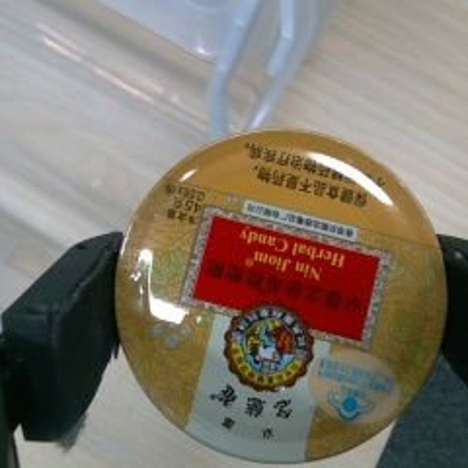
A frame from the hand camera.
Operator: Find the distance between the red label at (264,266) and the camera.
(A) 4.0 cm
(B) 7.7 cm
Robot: (B)
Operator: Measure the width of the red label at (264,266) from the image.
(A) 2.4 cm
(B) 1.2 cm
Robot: (B)
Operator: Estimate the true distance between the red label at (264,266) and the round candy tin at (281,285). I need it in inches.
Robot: 0.2 in.
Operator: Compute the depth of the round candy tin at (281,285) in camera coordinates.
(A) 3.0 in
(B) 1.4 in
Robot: (A)
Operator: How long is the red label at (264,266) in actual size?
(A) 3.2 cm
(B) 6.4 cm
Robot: (A)
